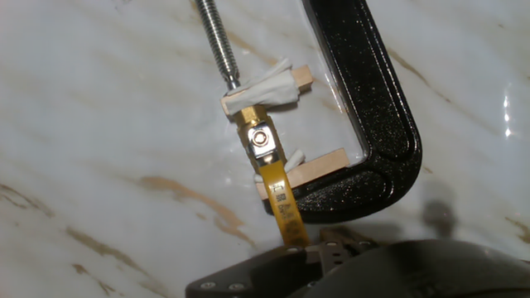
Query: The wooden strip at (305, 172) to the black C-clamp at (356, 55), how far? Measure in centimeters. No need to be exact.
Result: approx. 11 centimeters
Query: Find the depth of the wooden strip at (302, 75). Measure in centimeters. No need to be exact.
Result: approx. 30 centimeters
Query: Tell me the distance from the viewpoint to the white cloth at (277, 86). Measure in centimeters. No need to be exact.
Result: approx. 29 centimeters
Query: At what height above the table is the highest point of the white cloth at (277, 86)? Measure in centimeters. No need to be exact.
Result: approx. 3 centimeters
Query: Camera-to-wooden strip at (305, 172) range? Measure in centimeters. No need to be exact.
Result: approx. 29 centimeters
